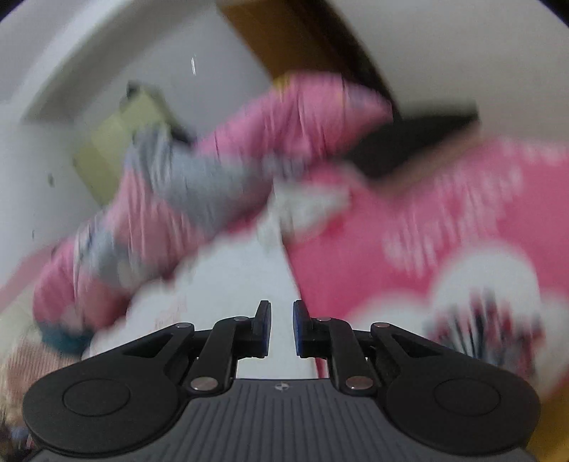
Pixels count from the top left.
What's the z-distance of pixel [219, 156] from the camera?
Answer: It's 0.76 meters away.
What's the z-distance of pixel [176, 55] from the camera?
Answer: It's 2.09 meters away.
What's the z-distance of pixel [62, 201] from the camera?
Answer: It's 1.71 meters away.
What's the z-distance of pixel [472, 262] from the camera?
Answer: It's 0.20 meters away.
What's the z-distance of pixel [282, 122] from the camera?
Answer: It's 0.73 meters away.
